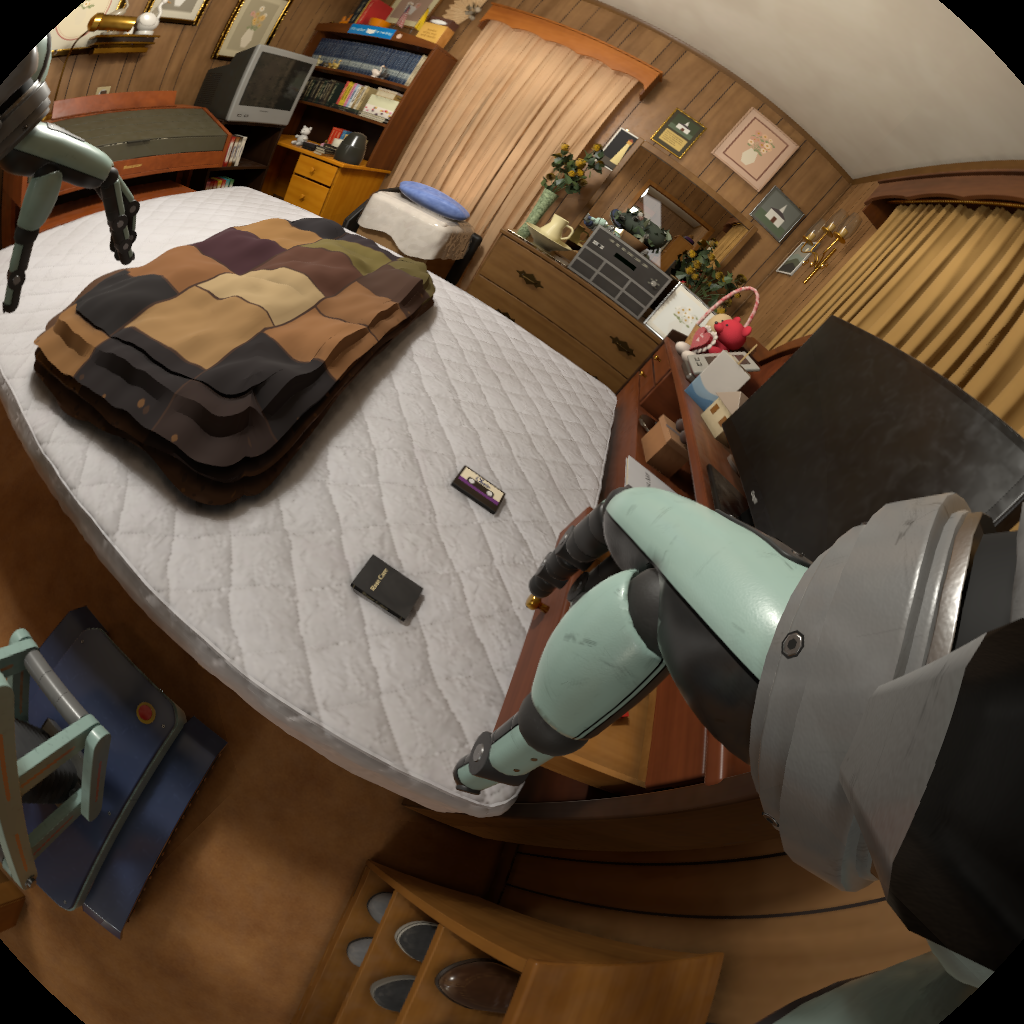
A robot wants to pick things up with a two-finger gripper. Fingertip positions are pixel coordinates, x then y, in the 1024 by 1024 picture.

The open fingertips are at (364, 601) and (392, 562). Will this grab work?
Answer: Yes

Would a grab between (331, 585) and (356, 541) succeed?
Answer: No

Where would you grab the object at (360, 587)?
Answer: [[373, 609], [401, 566]]

